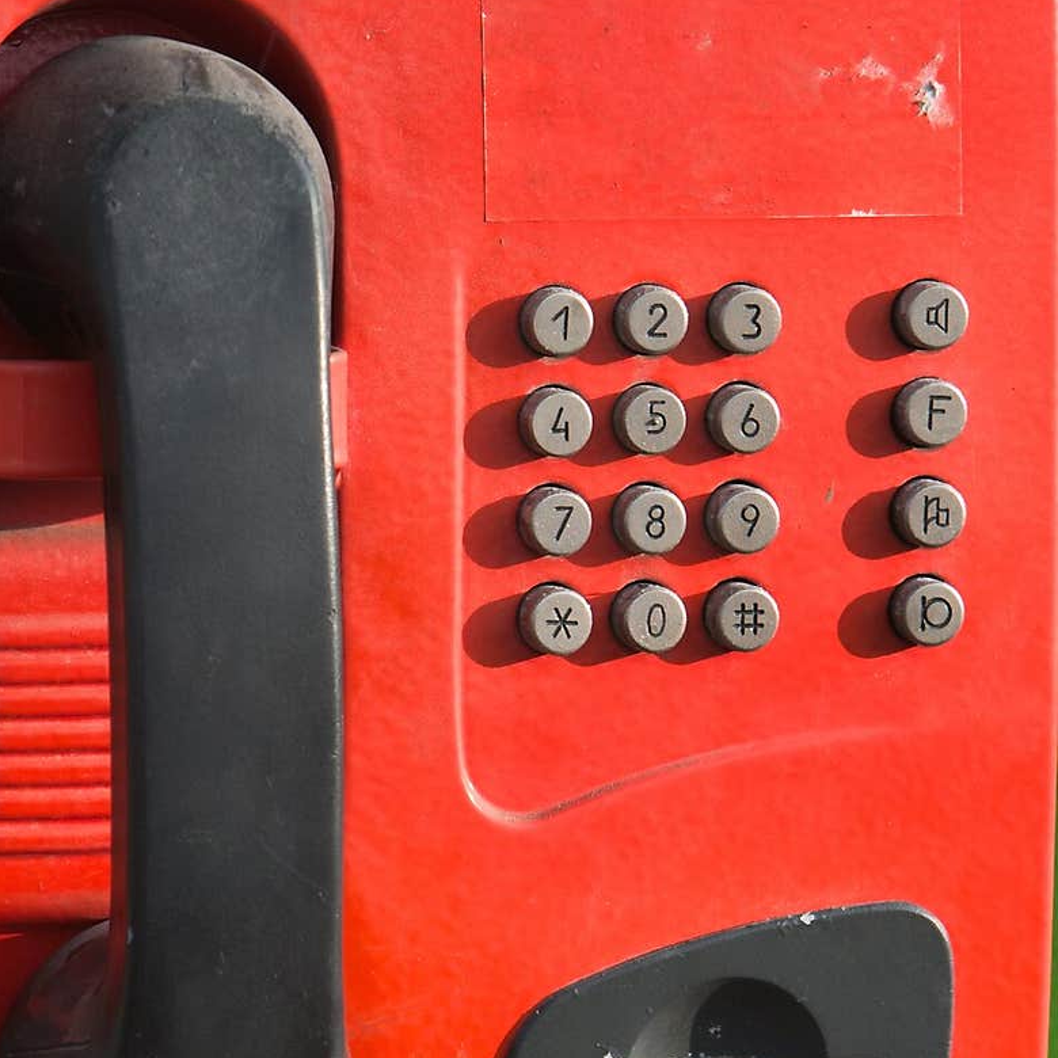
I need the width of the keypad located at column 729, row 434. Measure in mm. The keypad located at column 729, row 434: about 85 millimeters.
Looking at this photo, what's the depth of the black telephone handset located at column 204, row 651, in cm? About 50.1 centimeters.
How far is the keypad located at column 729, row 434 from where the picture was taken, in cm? Somewhere near 54.6 centimeters.
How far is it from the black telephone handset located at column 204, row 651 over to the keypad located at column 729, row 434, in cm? Best guess: 11.3 centimeters.
